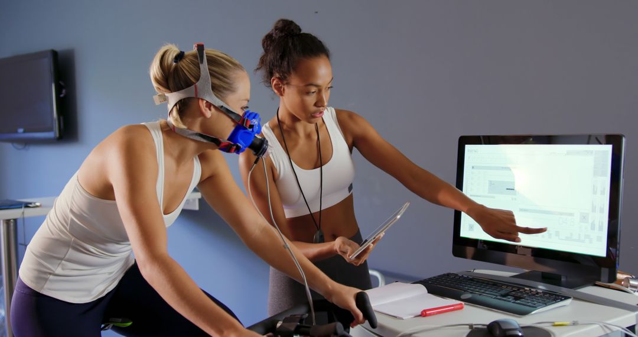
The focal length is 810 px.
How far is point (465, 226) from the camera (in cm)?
255.6
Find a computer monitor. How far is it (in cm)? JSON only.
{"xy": [547, 201], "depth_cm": 238.1}
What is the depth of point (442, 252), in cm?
332.8
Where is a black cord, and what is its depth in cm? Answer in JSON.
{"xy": [297, 178], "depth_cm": 271.8}
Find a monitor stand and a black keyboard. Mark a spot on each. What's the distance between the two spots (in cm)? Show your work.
Monitor stand: at (556, 279), depth ≈ 244.6 cm
Black keyboard: at (493, 294), depth ≈ 228.4 cm
Difference in the image plane ≈ 22.6 cm
Depth difference = 244.6 - 228.4 = 16.2 cm
Distance = √(difference in the image plane² + depth difference²) = √(22.6² + 16.2²) = 27.8 cm
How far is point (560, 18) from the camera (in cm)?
292.0
